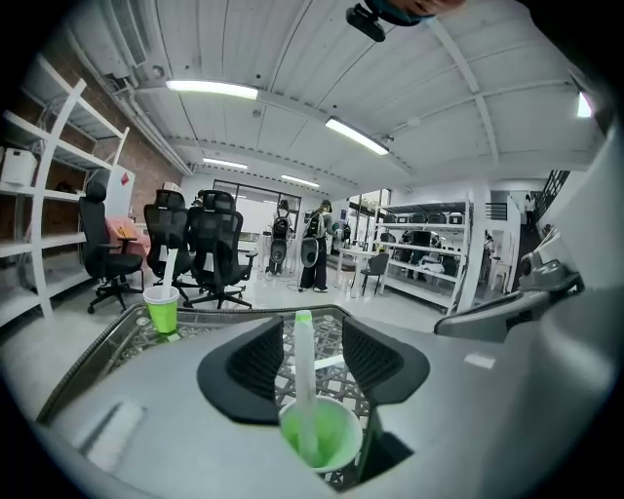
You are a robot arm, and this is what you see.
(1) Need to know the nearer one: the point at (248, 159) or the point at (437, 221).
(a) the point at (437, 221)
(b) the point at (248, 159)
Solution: a
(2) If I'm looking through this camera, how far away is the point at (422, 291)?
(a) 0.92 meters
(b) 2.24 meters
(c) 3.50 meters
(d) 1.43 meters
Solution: b
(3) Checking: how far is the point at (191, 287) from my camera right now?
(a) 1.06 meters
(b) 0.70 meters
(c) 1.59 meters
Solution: c
